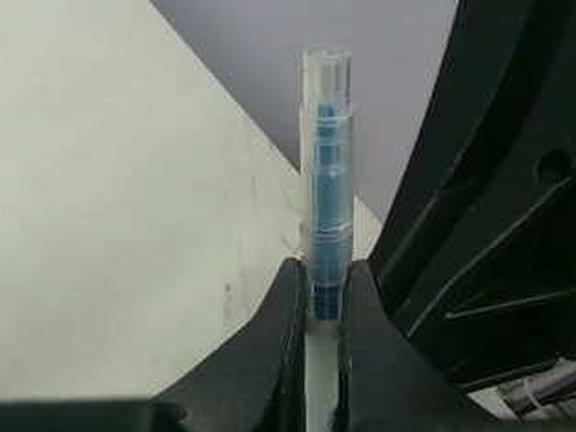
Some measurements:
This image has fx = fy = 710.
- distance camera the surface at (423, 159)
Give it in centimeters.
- 18.4 cm
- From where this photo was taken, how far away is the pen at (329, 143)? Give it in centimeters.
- 12.4 cm
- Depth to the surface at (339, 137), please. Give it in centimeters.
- 12.5 cm
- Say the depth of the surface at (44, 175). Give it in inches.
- 19.5 in
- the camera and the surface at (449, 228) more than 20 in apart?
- no
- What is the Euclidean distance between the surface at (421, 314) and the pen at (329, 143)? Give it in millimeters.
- 60 mm
